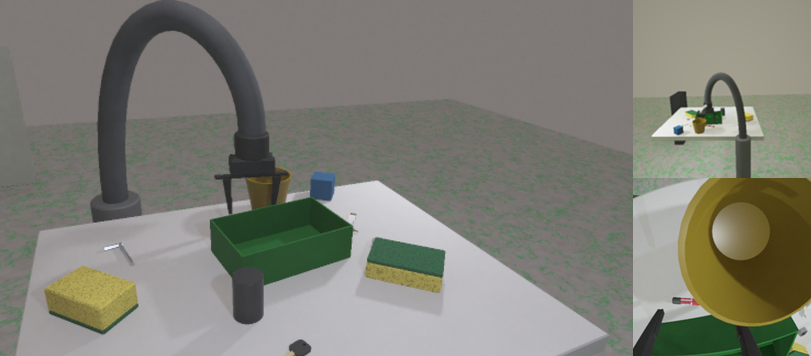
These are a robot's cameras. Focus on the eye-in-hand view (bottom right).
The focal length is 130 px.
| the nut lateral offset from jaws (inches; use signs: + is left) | -7.9 |
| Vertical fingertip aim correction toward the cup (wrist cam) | up |
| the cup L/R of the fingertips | right |
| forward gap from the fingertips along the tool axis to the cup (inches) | 1.2 |
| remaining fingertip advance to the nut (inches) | 0.9 |
